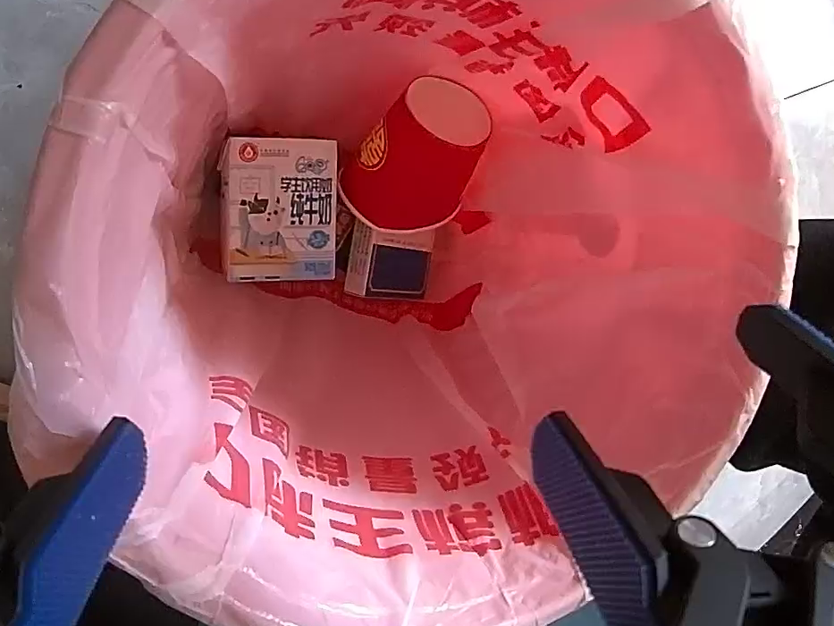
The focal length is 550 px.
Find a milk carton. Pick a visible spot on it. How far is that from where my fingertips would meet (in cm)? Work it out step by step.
Where the fingertips would meet: at (342, 422), depth ≈ 13.1 cm
Milk carton: at (282, 209), depth ≈ 31.4 cm
Forward = object depth - fingertip depth = 31.4 - 13.1 = 18.3 cm
Right of the fingertips ≈ -3.5 cm
Down from the fingertips ≈ -7.4 cm
Total distance = √(forward² + right² + down²) = √(18.3² + (-3.5)² + (-7.4)²) = 20.0 cm
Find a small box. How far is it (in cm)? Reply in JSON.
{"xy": [389, 263], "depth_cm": 35.7}
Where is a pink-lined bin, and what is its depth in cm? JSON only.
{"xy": [684, 419], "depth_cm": 19.2}
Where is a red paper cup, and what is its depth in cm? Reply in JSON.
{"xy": [416, 164], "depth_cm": 30.6}
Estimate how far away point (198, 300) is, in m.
0.278
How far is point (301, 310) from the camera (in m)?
0.352
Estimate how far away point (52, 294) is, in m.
0.103
